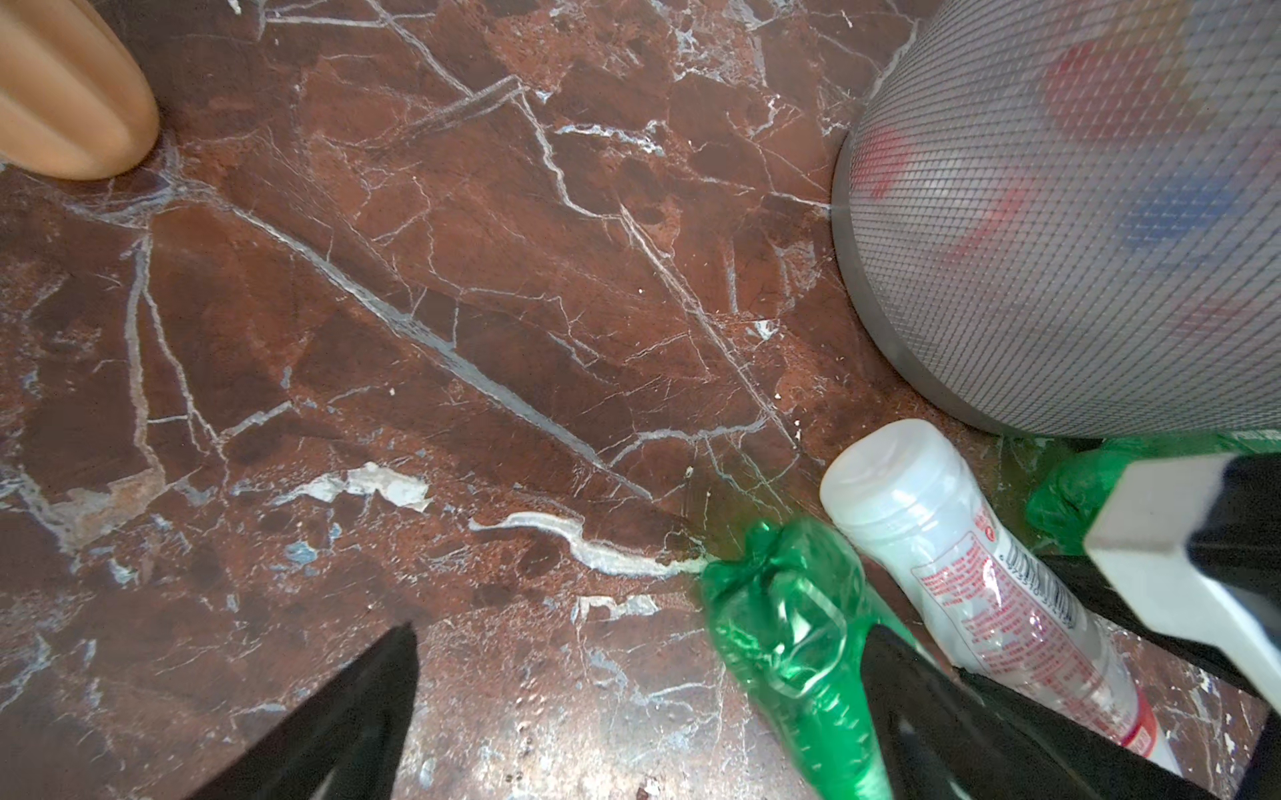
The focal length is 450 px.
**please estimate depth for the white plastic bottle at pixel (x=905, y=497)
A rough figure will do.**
0.17 meters

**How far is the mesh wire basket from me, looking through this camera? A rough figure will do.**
0.15 meters

